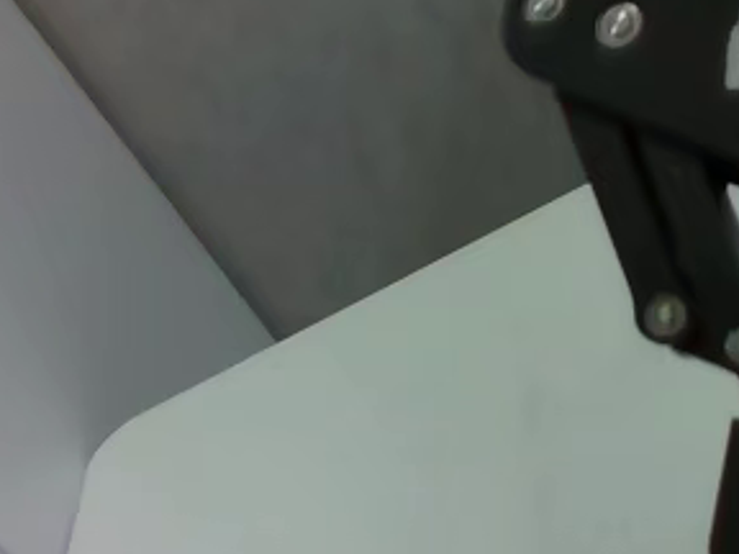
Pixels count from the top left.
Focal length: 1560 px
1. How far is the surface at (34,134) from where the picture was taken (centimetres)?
90.4 centimetres.
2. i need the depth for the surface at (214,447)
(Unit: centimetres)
73.0 centimetres.
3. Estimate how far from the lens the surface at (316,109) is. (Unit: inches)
39.7 inches.
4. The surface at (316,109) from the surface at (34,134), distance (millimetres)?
192 millimetres.
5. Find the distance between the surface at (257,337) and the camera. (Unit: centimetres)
108.3 centimetres.
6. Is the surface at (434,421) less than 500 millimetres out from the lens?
No.
